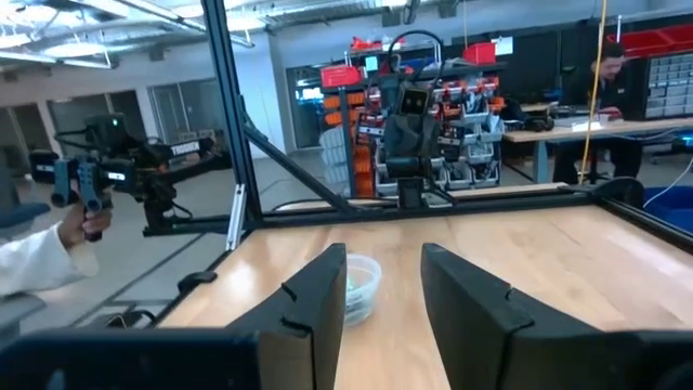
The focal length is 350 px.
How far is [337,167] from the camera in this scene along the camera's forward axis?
9.417 feet

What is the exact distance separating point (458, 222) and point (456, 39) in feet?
15.07

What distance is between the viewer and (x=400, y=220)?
74.7 cm

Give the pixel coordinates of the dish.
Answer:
(360, 284)

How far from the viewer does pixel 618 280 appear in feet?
1.44

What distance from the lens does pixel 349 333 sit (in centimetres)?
40.1

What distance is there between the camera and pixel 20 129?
5.04 m

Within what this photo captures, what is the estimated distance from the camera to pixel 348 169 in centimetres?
281.7

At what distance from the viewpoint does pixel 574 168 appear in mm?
2607

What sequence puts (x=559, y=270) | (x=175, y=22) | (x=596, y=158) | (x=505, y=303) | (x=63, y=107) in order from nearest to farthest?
(x=505, y=303) → (x=559, y=270) → (x=596, y=158) → (x=175, y=22) → (x=63, y=107)

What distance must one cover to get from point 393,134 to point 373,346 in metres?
0.33

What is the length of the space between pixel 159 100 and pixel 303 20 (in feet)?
7.87

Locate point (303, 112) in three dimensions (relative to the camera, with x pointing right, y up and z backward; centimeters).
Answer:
(-65.8, 124.4, -514.9)

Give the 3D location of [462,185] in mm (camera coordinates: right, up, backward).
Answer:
(725, 70, -2221)

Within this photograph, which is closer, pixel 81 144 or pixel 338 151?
pixel 81 144

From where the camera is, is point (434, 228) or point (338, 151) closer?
point (434, 228)

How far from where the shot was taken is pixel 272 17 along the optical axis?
4920 millimetres

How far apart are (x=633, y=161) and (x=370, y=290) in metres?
2.96
